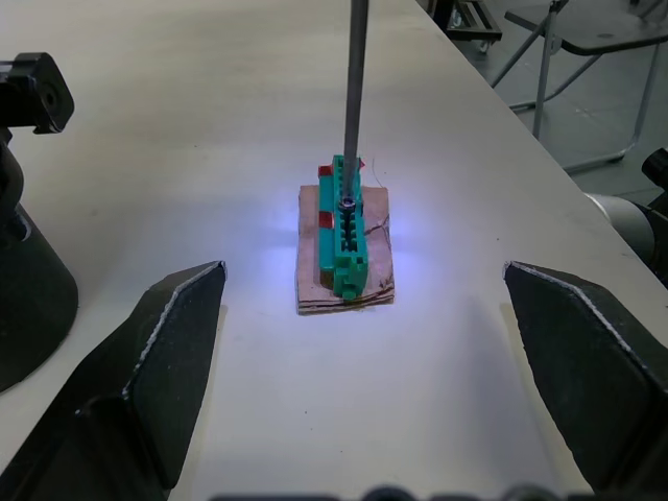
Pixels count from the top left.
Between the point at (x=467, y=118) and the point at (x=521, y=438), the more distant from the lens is the point at (x=467, y=118).
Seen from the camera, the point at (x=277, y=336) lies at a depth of 0.099 metres.
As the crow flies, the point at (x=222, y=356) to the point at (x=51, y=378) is 0.038 metres.
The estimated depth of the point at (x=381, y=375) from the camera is 0.093 metres.
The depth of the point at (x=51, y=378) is 0.091 metres.
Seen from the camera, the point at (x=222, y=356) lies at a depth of 0.096 metres.
